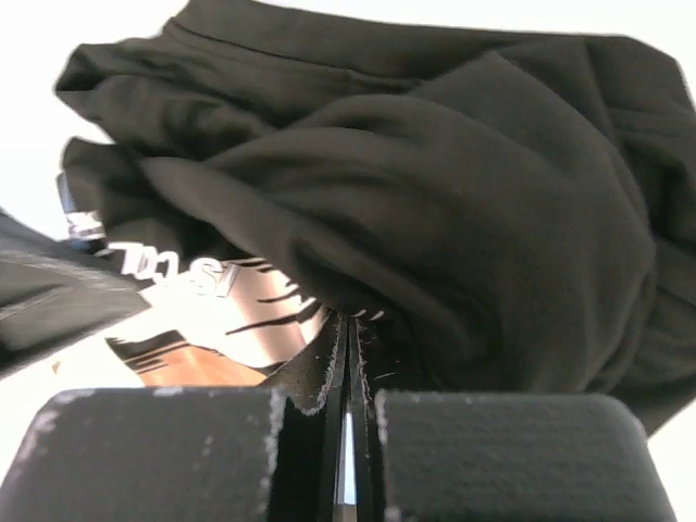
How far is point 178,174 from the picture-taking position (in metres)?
0.153

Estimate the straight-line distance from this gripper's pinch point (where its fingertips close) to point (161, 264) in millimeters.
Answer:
78

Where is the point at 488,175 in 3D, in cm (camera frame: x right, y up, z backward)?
(3.3, 2.1, -10.4)

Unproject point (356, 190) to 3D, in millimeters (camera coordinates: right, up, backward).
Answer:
(1, 20, -120)

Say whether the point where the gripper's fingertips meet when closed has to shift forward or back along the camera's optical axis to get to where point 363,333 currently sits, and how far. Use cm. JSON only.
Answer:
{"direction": "back", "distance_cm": 3.7}

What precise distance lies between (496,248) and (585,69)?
0.051 m

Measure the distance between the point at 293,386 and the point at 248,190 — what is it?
77 mm

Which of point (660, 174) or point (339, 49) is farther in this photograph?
point (339, 49)

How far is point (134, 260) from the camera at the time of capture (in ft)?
0.552

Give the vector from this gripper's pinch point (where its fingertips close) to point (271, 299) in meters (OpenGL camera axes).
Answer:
(-0.029, 0.003, -0.010)

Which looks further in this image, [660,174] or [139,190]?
[139,190]

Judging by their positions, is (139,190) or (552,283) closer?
(552,283)

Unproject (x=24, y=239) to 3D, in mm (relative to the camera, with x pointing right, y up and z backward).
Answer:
(-140, 9, -180)

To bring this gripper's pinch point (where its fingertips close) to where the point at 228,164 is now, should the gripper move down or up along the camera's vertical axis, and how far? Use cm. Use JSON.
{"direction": "up", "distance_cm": 5.0}

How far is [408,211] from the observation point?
11.4cm

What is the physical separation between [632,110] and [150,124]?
163mm

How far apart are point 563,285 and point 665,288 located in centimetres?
3.3

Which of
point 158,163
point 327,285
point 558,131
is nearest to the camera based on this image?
point 558,131

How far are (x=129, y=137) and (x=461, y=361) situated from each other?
0.155 m

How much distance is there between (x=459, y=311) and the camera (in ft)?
0.392

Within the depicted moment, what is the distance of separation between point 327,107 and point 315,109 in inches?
0.49

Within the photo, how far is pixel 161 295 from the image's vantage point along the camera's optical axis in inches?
7.01

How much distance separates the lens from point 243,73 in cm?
15.2

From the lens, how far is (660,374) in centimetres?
12.3

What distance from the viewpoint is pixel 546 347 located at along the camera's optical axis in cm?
11.2

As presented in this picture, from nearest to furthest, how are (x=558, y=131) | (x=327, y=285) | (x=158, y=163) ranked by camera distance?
1. (x=558, y=131)
2. (x=327, y=285)
3. (x=158, y=163)

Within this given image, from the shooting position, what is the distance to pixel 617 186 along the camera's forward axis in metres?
0.103
